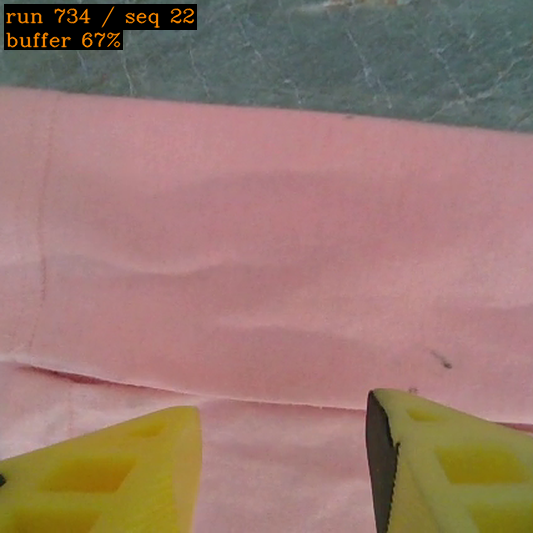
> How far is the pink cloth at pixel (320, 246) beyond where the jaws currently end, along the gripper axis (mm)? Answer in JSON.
{"estimate_mm": 64}
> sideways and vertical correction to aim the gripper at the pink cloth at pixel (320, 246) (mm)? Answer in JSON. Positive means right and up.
{"right_mm": 11, "up_mm": 4}
